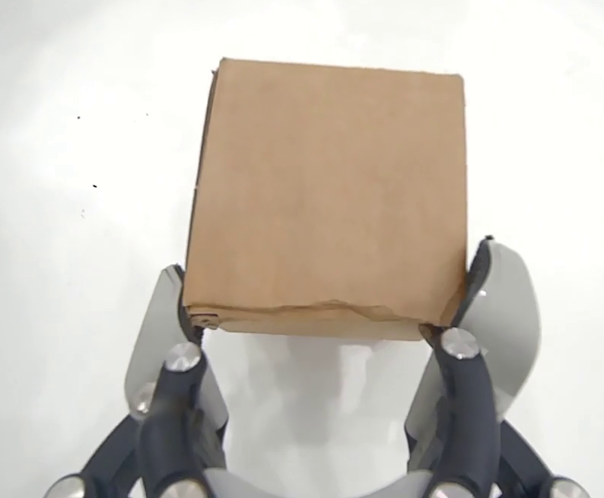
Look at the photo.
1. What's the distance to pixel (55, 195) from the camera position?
20 cm
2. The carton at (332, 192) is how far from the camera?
10 cm
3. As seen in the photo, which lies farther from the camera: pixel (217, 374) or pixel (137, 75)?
pixel (137, 75)
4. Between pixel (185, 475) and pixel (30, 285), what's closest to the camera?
pixel (185, 475)
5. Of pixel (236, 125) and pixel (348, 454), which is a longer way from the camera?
pixel (348, 454)
